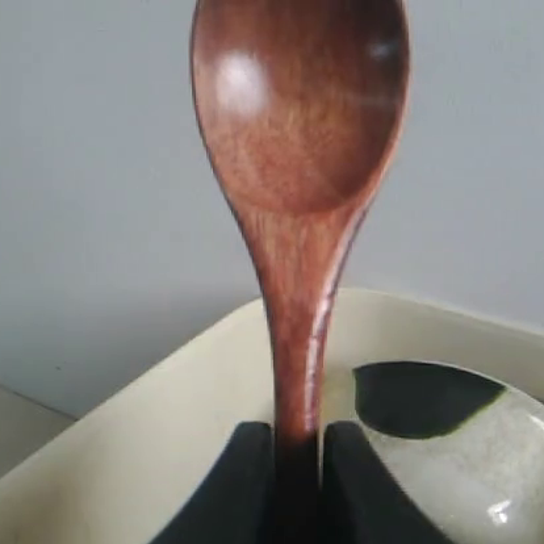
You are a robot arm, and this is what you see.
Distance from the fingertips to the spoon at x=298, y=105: 0.07 m.
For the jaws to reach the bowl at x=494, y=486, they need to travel 0.06 m right, 0.06 m down and 0.07 m forward.
